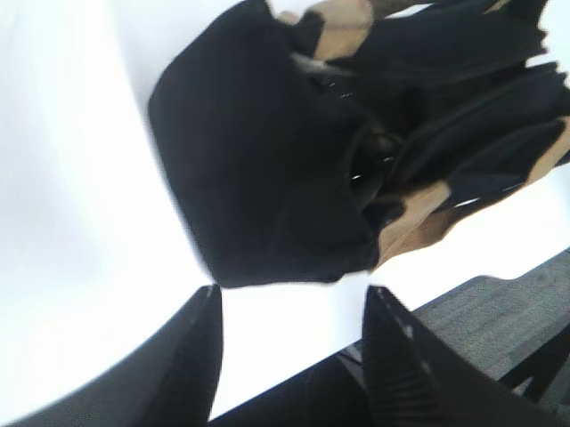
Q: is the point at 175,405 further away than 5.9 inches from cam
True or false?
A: False
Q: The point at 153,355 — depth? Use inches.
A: Roughly 3.2 inches from the viewpoint.
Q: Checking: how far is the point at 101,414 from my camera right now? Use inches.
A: About 2.5 inches.
